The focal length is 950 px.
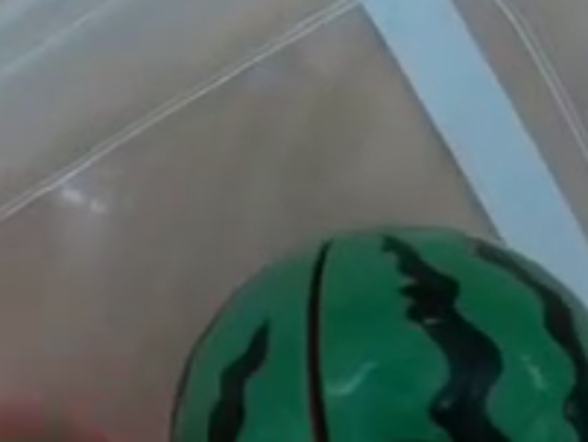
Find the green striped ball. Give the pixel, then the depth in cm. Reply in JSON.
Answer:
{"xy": [408, 437], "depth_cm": 11.4}

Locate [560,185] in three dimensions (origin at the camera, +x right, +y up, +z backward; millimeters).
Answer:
(43, 5, -178)

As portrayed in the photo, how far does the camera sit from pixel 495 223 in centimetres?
17.8

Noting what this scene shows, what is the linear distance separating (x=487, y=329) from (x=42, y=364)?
8.3 cm

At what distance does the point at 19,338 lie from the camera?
166 mm

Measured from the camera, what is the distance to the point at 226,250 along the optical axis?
0.170m

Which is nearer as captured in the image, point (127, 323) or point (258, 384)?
point (258, 384)

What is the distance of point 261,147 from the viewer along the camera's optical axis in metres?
0.169

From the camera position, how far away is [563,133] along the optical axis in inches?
6.97

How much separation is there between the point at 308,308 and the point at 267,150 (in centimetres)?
5.1

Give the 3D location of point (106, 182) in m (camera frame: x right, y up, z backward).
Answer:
(-0.033, 0.007, -0.165)

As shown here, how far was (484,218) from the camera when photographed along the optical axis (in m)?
0.177

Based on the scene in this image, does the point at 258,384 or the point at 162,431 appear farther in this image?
the point at 162,431

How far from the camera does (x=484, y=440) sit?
0.114m

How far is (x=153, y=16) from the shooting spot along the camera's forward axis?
16.3 centimetres

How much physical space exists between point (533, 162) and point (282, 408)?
79mm
